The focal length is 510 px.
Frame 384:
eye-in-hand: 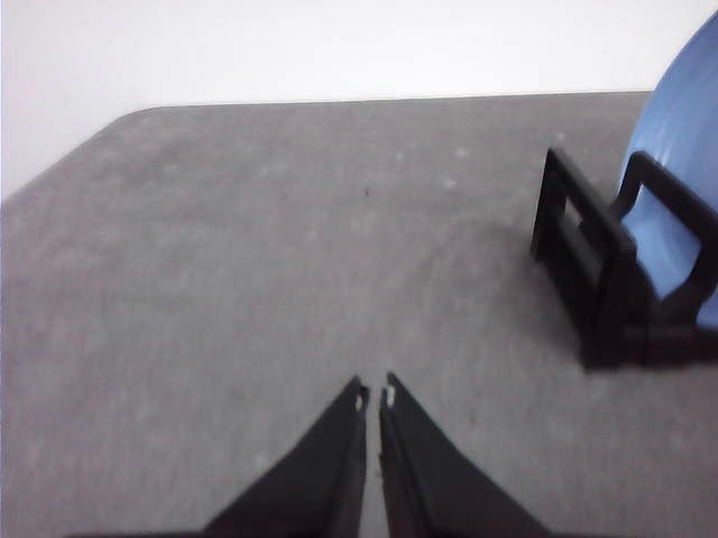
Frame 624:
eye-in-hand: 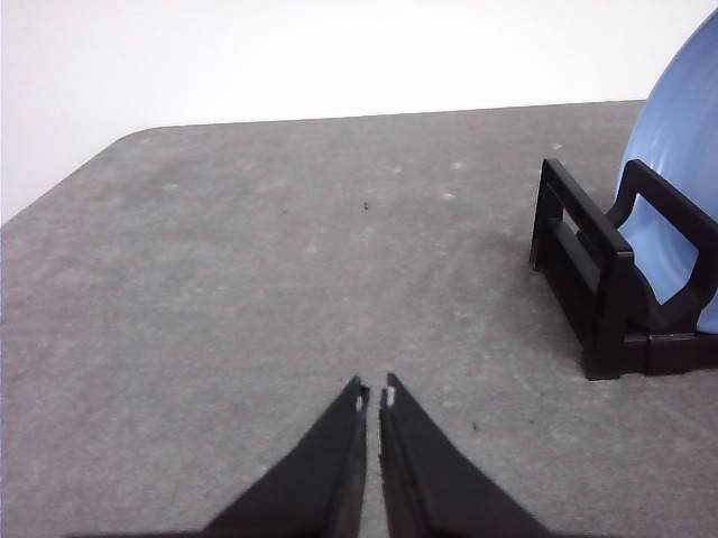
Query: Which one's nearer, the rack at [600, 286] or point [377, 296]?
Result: rack at [600, 286]
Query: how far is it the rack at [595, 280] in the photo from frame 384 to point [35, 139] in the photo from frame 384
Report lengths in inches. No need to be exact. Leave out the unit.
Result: 31
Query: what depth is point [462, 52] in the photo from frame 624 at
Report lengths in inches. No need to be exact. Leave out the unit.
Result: 26
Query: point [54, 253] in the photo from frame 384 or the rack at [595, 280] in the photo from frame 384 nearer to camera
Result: rack at [595, 280] in the photo from frame 384
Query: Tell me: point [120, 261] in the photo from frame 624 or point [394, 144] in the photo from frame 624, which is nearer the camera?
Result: point [120, 261] in the photo from frame 624
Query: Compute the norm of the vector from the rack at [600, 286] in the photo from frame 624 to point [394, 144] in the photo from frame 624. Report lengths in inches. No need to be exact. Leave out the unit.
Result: 16
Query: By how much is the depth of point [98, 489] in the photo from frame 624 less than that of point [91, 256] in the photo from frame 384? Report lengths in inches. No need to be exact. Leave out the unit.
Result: 6
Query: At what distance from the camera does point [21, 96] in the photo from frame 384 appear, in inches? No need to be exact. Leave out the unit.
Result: 28
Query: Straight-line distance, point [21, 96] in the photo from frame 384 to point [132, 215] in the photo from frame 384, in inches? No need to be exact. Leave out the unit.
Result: 17
